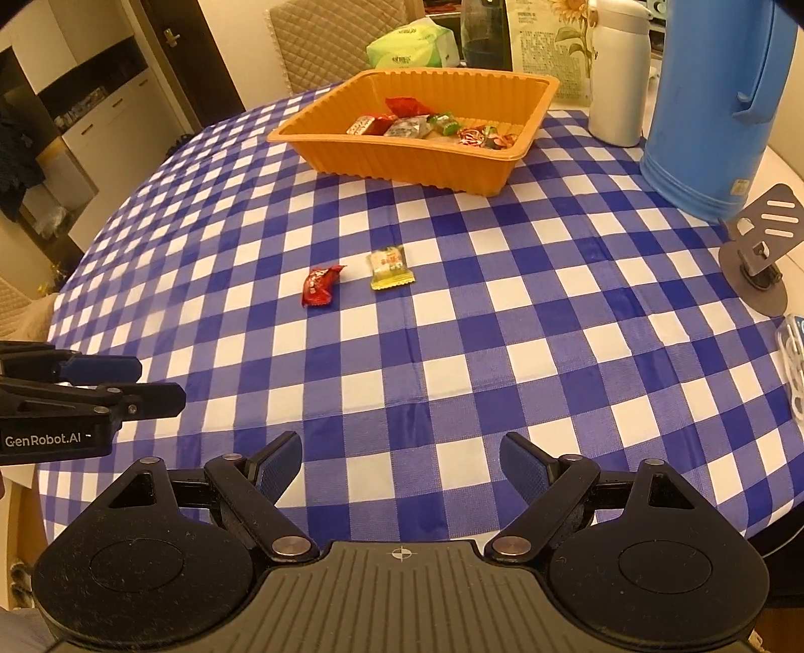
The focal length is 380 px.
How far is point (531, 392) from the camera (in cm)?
21.8
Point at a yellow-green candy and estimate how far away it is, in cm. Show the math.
Position in the image: (389, 269)
Endpoints: (371, 271), (406, 263)
Apparent span = sqrt((406 - 371)^2 + (271 - 263)^2) = 36 px
Physical span ≈ 2.7 cm
Distance = focal length * physical span / apparent span = 380 * 2.7 / 36 = 28.5 cm
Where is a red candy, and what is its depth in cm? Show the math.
Position in the image: (320, 285)
Endpoints: (312, 307), (326, 267)
Apparent span = sqrt((326 - 312)^2 + (307 - 267)^2) = 42 px
Physical span ≈ 3.2 cm
Distance = focal length * physical span / apparent span = 380 * 3.2 / 42 = 29.0 cm
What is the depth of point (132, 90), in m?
1.709
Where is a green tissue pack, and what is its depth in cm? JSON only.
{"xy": [414, 45], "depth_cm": 46.1}
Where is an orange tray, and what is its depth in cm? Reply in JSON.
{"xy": [402, 168], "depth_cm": 32.6}
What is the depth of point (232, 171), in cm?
45.3
